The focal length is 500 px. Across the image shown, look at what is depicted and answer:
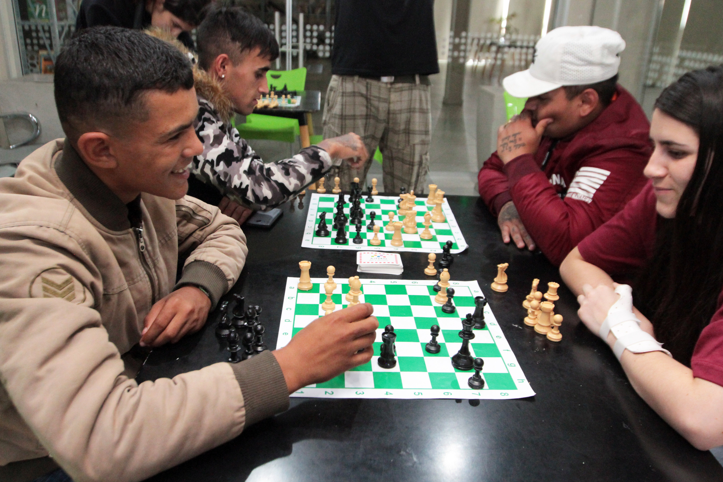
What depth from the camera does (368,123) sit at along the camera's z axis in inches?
120

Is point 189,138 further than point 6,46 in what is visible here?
No

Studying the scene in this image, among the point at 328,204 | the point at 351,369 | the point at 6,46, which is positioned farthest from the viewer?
the point at 6,46

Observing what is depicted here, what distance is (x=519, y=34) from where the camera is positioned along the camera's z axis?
502cm

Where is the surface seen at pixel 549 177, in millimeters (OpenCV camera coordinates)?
(790, -270, 2099)

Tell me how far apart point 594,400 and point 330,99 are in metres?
2.45

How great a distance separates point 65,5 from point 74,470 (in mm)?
5311

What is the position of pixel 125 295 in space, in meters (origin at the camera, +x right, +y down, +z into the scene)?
(-0.54, 0.12, 1.13)

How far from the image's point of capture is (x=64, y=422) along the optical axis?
751mm

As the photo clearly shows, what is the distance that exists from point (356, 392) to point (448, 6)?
191 inches

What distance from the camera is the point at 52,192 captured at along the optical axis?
1.01m

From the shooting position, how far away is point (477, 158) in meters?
4.94

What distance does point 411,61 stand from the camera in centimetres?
293

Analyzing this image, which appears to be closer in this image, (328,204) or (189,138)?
(189,138)

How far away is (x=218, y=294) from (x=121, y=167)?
39cm

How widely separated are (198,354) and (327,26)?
4.73 metres

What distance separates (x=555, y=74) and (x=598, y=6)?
11.5 ft

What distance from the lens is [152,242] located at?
1.29 metres

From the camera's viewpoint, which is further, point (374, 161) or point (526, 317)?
point (374, 161)

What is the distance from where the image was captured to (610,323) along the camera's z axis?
1.18m

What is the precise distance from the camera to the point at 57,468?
3.58 ft

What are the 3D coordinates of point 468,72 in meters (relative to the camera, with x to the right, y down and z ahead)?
(1.14, -1.78, 5.26)

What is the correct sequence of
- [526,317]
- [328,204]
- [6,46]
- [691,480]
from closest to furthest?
[691,480] → [526,317] → [328,204] → [6,46]
